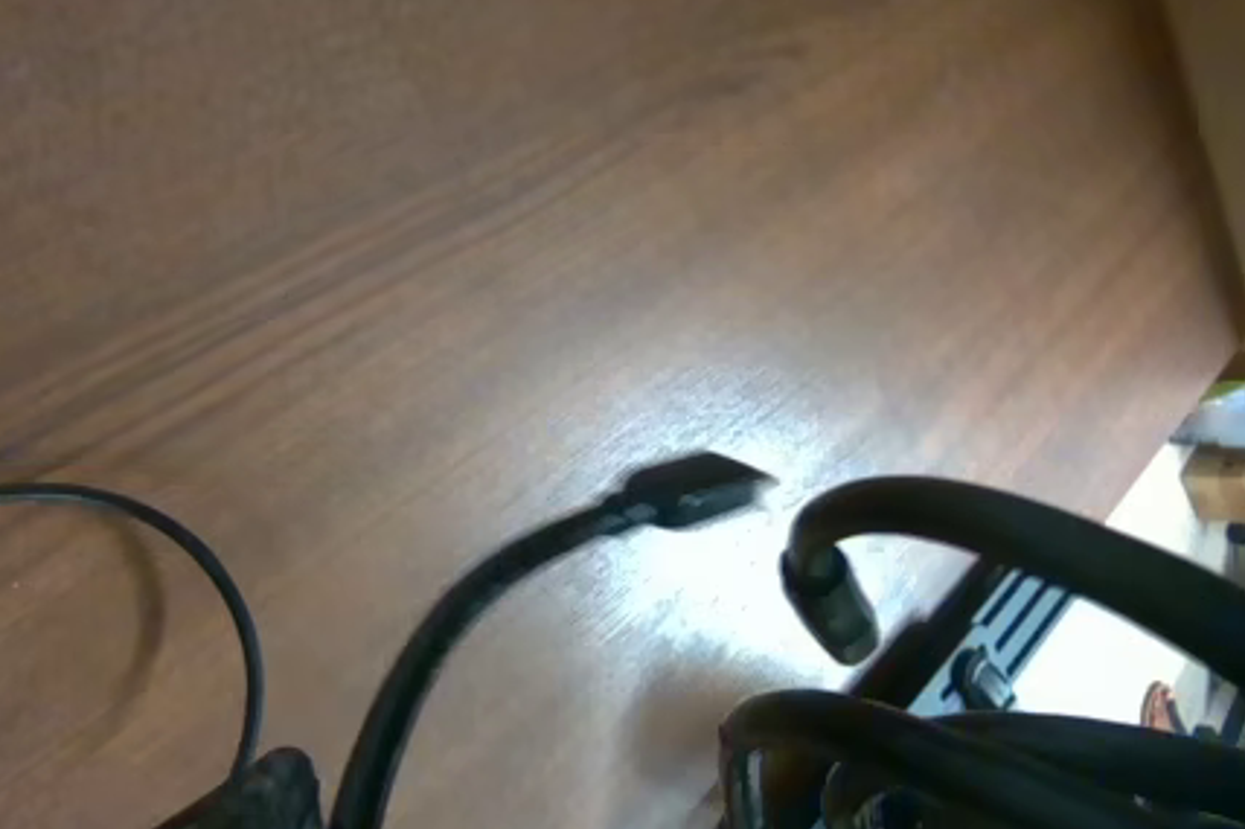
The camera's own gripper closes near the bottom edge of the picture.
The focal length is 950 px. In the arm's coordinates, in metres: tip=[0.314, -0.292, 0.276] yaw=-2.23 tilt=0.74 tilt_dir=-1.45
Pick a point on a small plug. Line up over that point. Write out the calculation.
Small plug: pixel (702, 487)
Spot straight below the gripper: (196, 591)
Offset right in the image ≈ 0.227 m
Offset up in the image ≈ 0.043 m
Image right, in the arm's axes = (cos(yaw), sin(yaw)) = (cos(-2.23), sin(-2.23)) = (-0.612, -0.790)
Image up, in the arm's axes = (-sin(yaw), cos(yaw)) = (0.790, -0.612)
Move = offset right × image right + offset up × image up = 0.227 × (-0.612, -0.790) + 0.043 × (0.790, -0.612) = (-0.105, -0.206) m
Target = tip + move = (0.314, -0.292) + (-0.105, -0.206) = (0.209, -0.498) m
Distance to move = √((-0.105)² + (-0.206)²) = 0.231 m
Lined up to begin with (within 0.02 m)? 0.231 ≥ 0.02, so no
